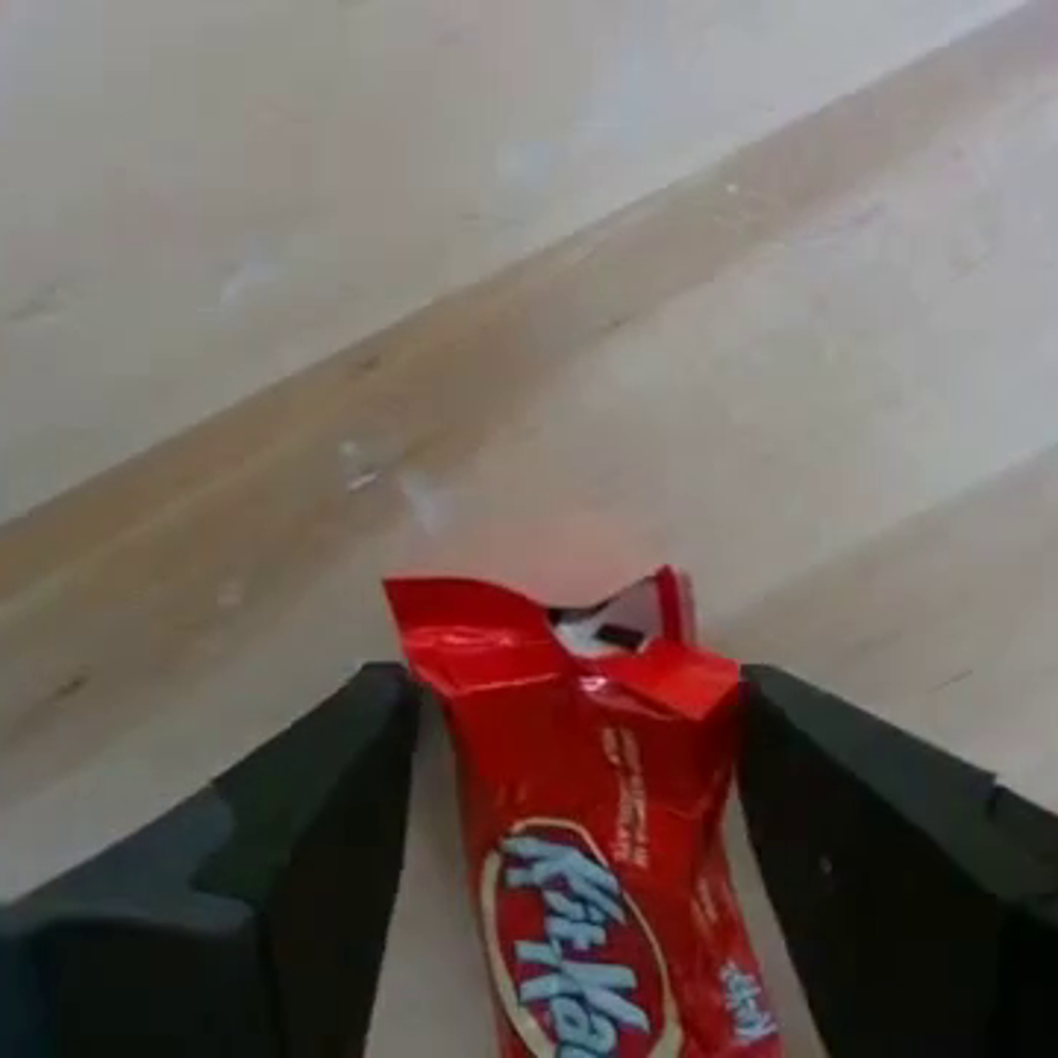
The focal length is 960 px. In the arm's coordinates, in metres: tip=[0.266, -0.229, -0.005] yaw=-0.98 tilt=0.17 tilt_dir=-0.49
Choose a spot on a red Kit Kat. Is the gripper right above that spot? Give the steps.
Red Kit Kat: pixel (603, 865)
Spot straight below the gripper: (575, 703)
Gap right in the image ≈ 0.000 m
Gap up in the image ≈ -0.012 m
Image right, in the arm's axes = (cos(yaw), sin(yaw)) = (cos(-0.98), sin(-0.98)) = (0.557, -0.830)
Image up, in the arm's axes = (-sin(yaw), cos(yaw)) = (0.830, 0.557)
Move = gap right × image right + gap up × image up = 0.000 × (0.557, -0.830) + (-0.012) × (0.830, 0.557) = (-0.010, -0.007) m
Goal = tip + move = (0.266, -0.229) + (-0.010, -0.007) = (0.256, -0.236) m
Length of the move = √((-0.010)² + (-0.007)²) = 0.012 m
Lined up (within 0.02 m)? 0.012 < 0.02, so yes
